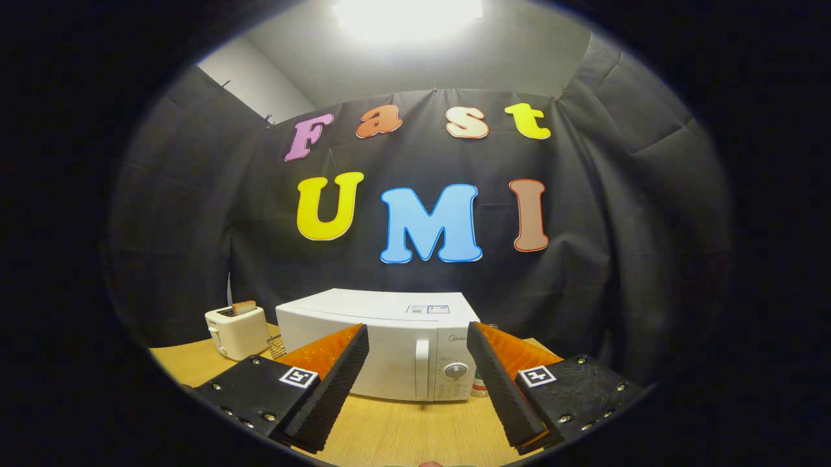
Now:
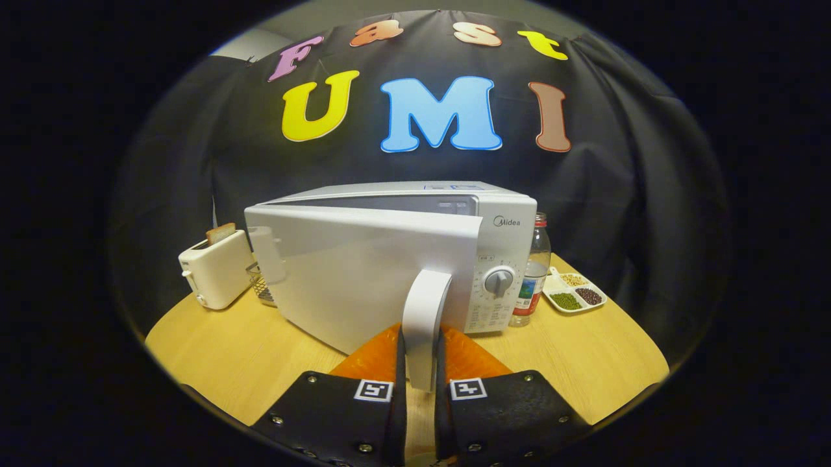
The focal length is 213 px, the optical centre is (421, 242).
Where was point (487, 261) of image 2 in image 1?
[445, 360]
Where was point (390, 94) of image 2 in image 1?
[389, 204]
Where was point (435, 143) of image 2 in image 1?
[425, 256]
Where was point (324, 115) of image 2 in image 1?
[334, 219]
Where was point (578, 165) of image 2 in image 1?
[555, 258]
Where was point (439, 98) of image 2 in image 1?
[429, 211]
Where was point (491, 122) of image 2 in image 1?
[473, 234]
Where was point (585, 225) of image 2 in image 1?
[562, 311]
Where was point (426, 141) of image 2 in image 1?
[417, 255]
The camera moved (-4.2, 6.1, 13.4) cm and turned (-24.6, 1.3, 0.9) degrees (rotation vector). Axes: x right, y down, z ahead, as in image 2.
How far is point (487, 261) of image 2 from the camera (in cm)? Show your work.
Same point in image 1: (445, 360)
Lens distortion: too large to triangulate
Depth ≈ 24.1 cm
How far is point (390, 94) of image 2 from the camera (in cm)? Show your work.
Same point in image 1: (389, 204)
Lens distortion: too large to triangulate
Depth ≈ 48.7 cm
